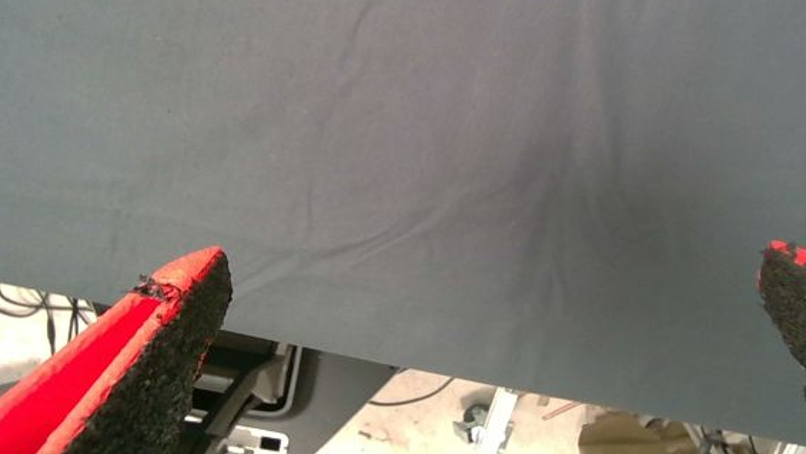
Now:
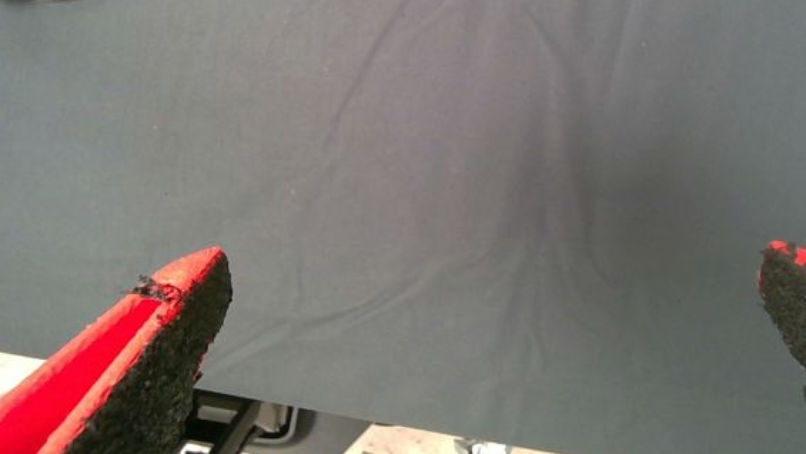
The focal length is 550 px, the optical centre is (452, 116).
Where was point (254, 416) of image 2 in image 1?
[252, 383]
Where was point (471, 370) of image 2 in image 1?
[489, 309]
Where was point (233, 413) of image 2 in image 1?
[229, 381]
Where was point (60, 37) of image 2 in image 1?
out of view
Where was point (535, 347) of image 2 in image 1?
[558, 286]
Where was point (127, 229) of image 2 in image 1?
[127, 148]
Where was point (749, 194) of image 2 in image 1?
[789, 125]
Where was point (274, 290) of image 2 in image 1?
[282, 219]
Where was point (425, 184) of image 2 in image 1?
[446, 106]
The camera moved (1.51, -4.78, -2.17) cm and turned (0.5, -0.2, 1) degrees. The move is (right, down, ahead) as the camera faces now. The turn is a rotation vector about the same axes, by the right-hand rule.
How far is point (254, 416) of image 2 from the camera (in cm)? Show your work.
Match in image 1: (252, 383)
Lens distortion: small
With the camera's turn undone = (252, 383) rotated by (-0.5, 0.2, -1) degrees = (258, 392)
Shift in y = 392 - 416 = -24 px
Pixels from centre = 392 - 116 = 276 px
Depth = (focal length * move down - pixels from centre * move ahead) / shift = (550 * (-4.78) - 276 * (-2.17)) / (-24) = (-2629 - (-598.92)) / (-24) = -2030.08 / (-24) = 84.6 cm
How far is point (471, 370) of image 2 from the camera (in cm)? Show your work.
Match in image 1: (489, 309)
Lens distortion: small
With the camera's turn undone = (489, 309) rotated by (-0.5, 0.2, -1) degrees = (494, 314)
Shift in y = 314 - 370 = -56 px
Pixels from centre = 314 - 116 = 198 px
Depth = (focal length * move down - pixels from centre * move ahead) / shift = (550 * (-4.78) - 198 * (-2.17)) / (-56) = (-2629 - (-429.66)) / (-56) = -2199.34 / (-56) = 39.3 cm
